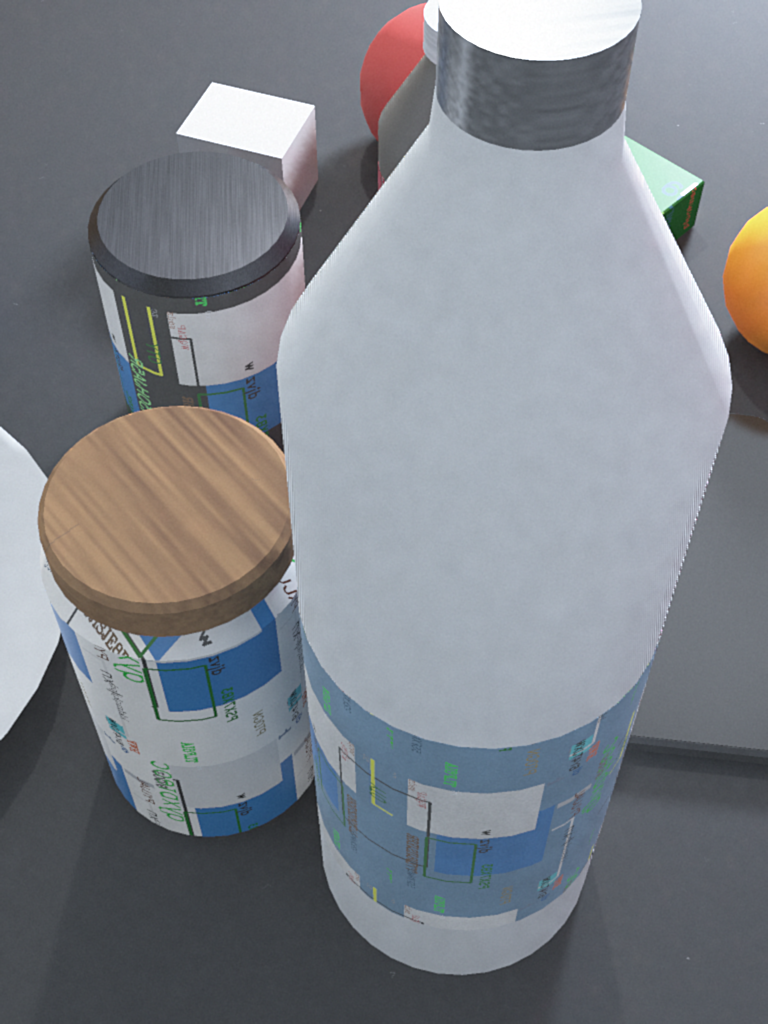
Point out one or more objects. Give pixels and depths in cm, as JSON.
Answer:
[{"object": "bottle", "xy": [493, 487], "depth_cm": 23.4}, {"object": "can", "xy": [199, 283], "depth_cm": 45.3}]

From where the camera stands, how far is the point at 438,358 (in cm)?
22.7

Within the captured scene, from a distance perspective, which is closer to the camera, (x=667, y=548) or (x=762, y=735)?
(x=667, y=548)

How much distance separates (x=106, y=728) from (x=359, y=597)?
16.5 cm

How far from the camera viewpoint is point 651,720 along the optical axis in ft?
1.538

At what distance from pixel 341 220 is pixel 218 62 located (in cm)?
13.8

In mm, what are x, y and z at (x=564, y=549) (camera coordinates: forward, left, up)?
(241, -32, -7)

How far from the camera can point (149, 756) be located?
0.404 metres

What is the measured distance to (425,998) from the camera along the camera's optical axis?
42.1cm

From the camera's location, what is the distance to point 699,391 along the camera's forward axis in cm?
24.5

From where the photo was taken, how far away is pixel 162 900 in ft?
1.442

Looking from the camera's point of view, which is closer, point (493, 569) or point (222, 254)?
point (493, 569)

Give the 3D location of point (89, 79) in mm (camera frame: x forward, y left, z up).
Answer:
(697, 151, 221)

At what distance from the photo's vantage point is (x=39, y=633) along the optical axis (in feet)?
1.559

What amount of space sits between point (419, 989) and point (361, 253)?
0.268m

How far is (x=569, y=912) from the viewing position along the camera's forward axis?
0.433m

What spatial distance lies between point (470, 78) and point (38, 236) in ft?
1.523

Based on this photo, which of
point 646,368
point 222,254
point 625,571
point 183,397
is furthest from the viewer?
point 183,397
